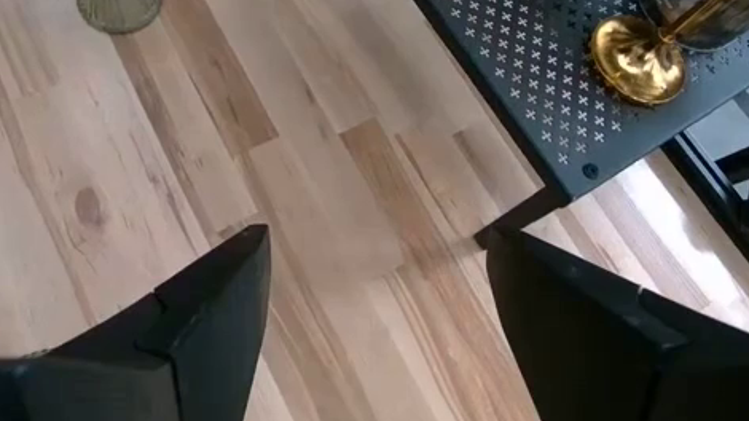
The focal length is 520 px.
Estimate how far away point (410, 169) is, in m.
0.44
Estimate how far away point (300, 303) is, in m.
0.38
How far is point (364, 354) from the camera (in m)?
0.38
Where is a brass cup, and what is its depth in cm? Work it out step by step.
Pixel: (636, 56)
Edges: (597, 27), (678, 92)
Span in pixels = √((678 - 597)² + (92 - 27)²) = 104 px
Real span ≈ 6.6 cm
Distance from the camera = focal length × real span / span in pixels = 520 × 6.6 / 104 = 33.0 cm
